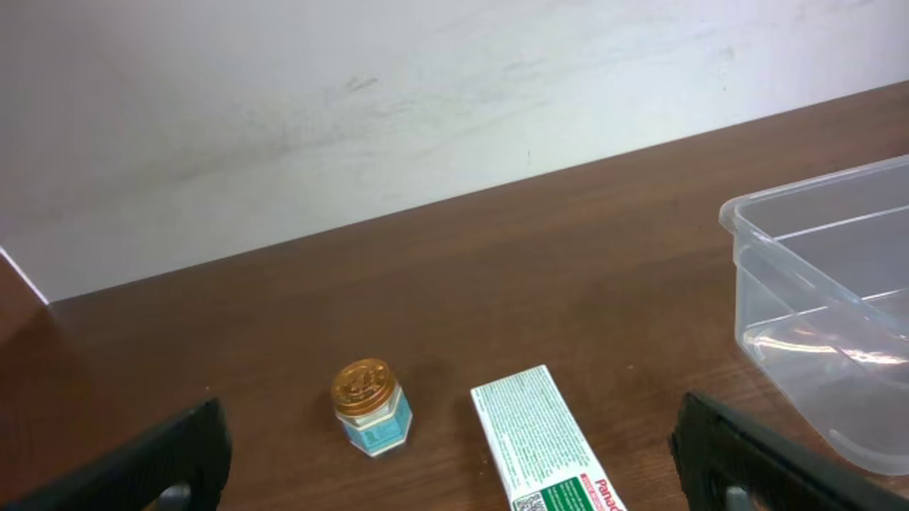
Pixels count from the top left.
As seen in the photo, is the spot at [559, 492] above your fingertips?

No.

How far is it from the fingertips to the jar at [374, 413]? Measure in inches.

7.8

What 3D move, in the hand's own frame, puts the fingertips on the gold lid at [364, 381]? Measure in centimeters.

5.6 left / 12.4 down / 15.3 forward

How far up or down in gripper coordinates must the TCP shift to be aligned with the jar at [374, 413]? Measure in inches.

5.3 down

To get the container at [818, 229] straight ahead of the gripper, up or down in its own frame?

down

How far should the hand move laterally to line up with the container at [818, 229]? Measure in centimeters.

22.5 right

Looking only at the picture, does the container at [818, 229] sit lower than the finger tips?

No.

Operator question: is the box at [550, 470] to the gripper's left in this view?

No.

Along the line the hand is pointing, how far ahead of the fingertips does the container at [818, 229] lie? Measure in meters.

0.191

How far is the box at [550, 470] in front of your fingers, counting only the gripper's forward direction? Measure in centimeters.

8.7

